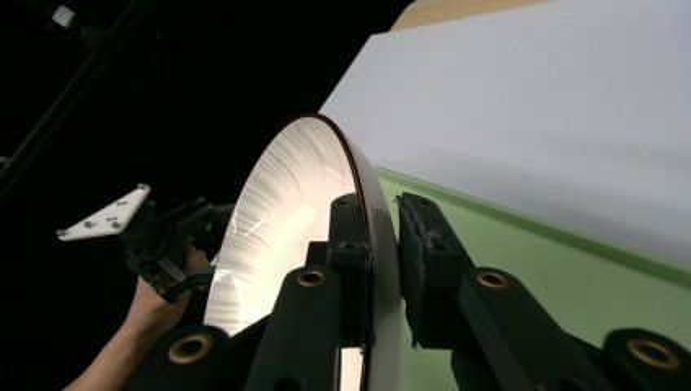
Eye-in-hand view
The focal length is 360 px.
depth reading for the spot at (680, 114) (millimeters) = 220
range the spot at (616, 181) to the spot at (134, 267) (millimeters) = 438
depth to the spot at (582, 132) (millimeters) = 258
